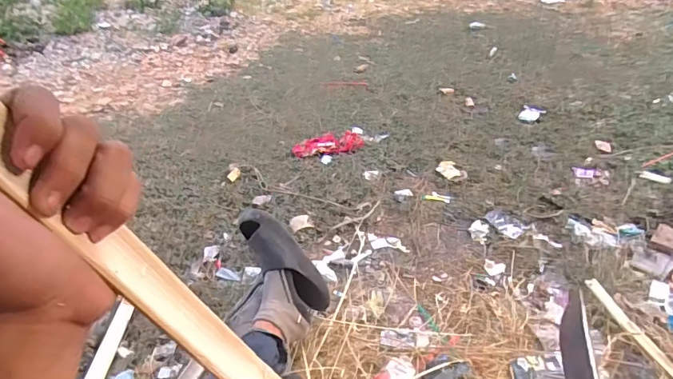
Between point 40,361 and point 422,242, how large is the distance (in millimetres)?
1185

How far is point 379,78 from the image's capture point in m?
2.245

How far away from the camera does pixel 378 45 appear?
2.697 m

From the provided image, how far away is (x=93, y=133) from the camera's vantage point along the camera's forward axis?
240mm

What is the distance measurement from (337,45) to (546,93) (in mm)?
1224

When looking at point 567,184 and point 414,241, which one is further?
point 567,184

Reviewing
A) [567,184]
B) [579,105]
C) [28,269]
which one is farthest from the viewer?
[579,105]

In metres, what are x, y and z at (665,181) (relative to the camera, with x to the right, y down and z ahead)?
(1.082, -0.025, 1.497)

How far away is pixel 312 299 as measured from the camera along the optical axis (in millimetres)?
1005

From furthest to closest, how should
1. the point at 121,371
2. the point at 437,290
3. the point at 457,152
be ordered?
1. the point at 457,152
2. the point at 437,290
3. the point at 121,371

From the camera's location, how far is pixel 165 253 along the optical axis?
4.174 ft

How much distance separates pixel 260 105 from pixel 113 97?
0.736 meters

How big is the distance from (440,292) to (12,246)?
1092 millimetres

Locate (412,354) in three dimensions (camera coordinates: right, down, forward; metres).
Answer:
(0.169, 0.365, 1.006)

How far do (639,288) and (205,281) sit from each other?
44.09 inches

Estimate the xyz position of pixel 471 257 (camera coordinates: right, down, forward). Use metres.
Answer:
(0.385, 0.194, 1.292)

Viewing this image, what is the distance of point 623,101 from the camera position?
6.568 feet

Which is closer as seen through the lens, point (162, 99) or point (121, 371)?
point (121, 371)

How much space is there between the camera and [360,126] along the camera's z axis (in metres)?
1.849

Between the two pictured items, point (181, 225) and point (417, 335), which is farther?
point (181, 225)

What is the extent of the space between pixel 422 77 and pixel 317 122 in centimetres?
68.2

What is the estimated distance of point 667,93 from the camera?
2.035 meters

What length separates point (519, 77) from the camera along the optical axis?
222.3 cm
